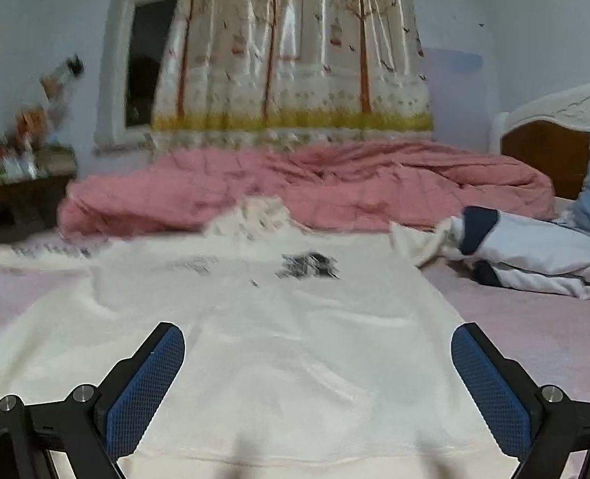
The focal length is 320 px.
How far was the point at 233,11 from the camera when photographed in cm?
129.3

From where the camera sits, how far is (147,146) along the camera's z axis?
151.0 cm

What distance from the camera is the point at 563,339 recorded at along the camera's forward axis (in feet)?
0.828

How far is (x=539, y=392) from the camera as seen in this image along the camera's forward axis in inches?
2.29

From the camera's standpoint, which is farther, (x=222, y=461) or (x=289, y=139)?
(x=289, y=139)

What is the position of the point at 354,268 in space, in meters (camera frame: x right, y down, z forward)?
(0.107, 0.054, 0.579)

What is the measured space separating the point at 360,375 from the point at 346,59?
1440 mm

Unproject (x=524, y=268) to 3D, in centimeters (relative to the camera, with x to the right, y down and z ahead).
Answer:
(35.5, 4.8, 40.7)

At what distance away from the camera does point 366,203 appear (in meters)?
0.843

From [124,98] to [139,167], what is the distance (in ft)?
1.710

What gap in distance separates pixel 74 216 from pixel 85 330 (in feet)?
2.078

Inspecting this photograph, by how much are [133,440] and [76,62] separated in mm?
2090

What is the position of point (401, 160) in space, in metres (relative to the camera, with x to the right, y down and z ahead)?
(0.350, -0.263, 1.006)

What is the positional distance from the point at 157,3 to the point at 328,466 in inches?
88.76

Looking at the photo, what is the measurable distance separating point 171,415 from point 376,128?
146.2 cm

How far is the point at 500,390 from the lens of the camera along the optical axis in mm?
67

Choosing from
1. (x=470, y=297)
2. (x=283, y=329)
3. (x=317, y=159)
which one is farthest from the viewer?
(x=317, y=159)

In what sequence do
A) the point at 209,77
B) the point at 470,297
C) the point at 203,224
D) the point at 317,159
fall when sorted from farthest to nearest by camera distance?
the point at 209,77, the point at 317,159, the point at 203,224, the point at 470,297

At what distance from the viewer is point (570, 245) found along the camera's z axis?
0.379 m

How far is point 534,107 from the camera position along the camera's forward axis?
1081 mm

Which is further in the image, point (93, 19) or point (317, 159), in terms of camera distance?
point (93, 19)

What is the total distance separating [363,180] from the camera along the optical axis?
90.1cm

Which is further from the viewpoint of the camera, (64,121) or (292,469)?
(64,121)
